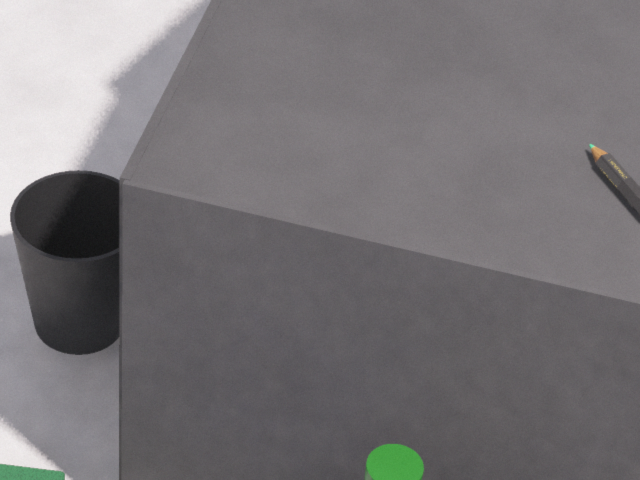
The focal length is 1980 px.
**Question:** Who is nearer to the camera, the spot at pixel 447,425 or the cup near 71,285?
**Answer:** The spot at pixel 447,425

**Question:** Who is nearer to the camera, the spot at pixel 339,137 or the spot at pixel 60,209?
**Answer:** The spot at pixel 339,137

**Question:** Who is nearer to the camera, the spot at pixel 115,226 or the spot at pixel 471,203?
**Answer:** The spot at pixel 471,203

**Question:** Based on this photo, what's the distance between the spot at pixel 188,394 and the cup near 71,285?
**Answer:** 17.1 cm

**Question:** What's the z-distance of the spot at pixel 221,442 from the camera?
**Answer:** 114.9 cm

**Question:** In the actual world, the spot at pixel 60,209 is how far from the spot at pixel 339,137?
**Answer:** 31.2 cm

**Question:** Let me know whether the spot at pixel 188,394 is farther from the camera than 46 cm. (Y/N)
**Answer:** Y

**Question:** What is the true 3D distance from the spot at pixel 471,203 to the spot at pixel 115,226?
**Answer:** 35.6 cm

